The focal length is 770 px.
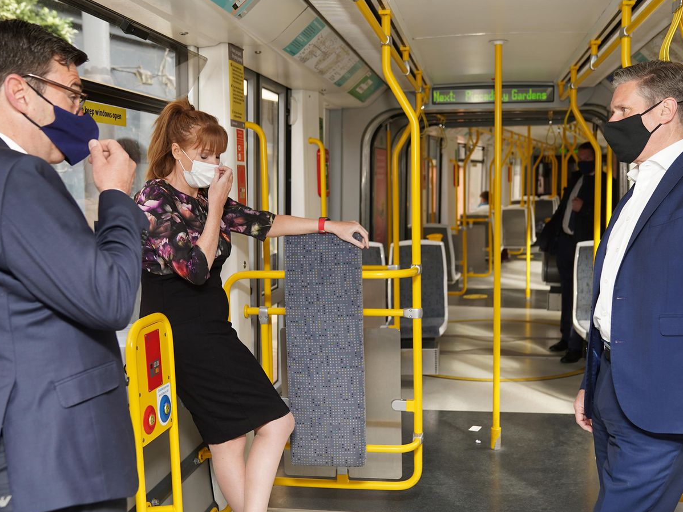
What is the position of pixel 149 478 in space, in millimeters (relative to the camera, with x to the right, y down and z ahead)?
(-752, 871, 3034)

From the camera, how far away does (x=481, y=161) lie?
20.7 metres

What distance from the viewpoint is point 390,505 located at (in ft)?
12.5

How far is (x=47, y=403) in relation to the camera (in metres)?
1.47

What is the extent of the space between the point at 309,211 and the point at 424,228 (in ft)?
12.4

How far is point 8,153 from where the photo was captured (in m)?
1.48

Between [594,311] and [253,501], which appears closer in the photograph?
[594,311]

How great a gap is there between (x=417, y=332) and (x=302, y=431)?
29.2 inches

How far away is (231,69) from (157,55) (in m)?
0.48

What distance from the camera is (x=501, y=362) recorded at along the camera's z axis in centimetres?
711

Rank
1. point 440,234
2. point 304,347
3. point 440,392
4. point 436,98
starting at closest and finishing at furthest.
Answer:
point 304,347 → point 440,392 → point 436,98 → point 440,234

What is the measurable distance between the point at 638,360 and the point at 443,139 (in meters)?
12.2

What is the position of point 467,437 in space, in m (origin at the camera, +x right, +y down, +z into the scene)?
(0.80, 1.16, 4.86)

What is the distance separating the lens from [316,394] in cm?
355

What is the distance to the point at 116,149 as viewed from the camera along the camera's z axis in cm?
173

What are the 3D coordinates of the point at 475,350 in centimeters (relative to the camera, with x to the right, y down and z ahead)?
(133, 94, 758)

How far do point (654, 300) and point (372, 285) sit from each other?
353 centimetres

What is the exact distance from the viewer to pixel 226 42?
165 inches

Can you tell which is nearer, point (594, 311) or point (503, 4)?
point (594, 311)

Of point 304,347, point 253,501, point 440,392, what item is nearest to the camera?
point 253,501

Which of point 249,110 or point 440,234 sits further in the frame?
point 440,234

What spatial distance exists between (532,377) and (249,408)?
3999 millimetres

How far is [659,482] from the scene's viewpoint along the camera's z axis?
79.7 inches
